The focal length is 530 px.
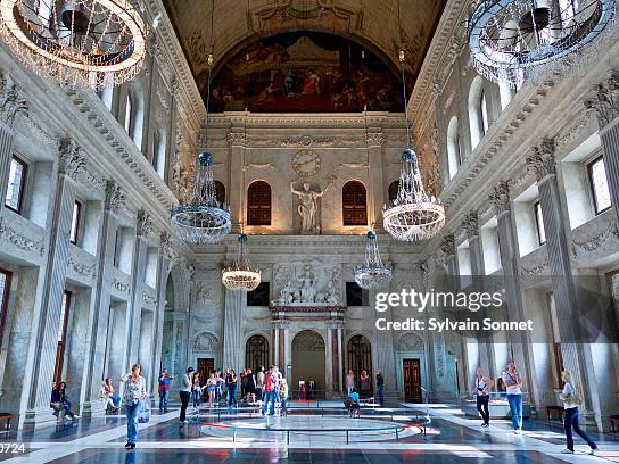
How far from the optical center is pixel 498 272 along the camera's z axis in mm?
14739

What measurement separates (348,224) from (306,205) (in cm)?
203

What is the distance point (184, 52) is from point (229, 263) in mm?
8530

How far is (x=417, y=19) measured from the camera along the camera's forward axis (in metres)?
20.3

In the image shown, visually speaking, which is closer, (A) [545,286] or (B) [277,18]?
(A) [545,286]

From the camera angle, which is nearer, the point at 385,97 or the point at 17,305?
the point at 17,305

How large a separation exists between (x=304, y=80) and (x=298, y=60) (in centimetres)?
102

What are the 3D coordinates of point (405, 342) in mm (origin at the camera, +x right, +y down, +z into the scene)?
(3979, 4598, 21926)

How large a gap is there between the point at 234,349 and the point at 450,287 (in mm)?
8825

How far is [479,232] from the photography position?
15554mm

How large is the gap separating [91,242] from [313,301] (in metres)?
10.5

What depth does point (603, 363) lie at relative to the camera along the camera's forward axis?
33.6 feet

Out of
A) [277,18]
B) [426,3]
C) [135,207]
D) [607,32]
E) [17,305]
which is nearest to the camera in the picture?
[607,32]

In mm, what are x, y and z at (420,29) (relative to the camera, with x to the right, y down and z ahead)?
(4257, -7803, 20338)

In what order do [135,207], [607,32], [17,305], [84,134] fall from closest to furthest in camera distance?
[607,32]
[17,305]
[84,134]
[135,207]

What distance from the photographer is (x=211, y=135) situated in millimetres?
24026

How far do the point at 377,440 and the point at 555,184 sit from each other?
6.83 m

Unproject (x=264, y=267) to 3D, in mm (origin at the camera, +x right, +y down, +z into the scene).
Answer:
(-1913, 1523, 22357)

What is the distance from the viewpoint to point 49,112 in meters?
10.6

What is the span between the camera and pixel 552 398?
12.3 m

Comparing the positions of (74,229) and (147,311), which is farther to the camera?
(147,311)

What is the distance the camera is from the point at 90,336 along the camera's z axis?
12571 mm

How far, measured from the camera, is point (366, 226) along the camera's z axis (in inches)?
908
